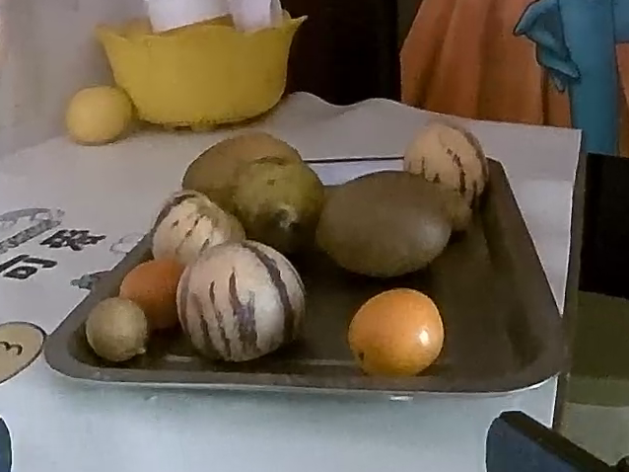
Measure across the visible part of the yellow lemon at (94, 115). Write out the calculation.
Actual size ≈ 6.9 cm
Edges: (64, 115), (135, 115)
Apparent size = 135 - 64 = 71 px
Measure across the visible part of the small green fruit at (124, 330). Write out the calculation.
Actual size ≈ 2.7 cm
Edges: (84, 330), (148, 330)
Apparent size = 148 - 84 = 64 px
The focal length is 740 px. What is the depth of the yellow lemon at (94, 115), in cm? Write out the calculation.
Distance from the camera = focal length · actual size / apparent size = 740 · 6.9 / 71 = 71.9 cm
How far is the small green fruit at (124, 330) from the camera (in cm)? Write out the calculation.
Distance from the camera = focal length · actual size / apparent size = 740 · 2.7 / 64 = 31.2 cm
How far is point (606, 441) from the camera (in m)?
0.73
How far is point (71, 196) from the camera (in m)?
0.54
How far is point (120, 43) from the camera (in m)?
0.68
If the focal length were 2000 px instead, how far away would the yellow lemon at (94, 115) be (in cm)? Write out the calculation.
Distance from the camera = focal length · actual size / apparent size = 2000 · 6.9 / 71 = 194.4 cm
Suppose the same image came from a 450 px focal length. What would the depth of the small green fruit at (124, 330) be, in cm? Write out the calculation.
Distance from the camera = focal length · actual size / apparent size = 450 · 2.7 / 64 = 19.0 cm
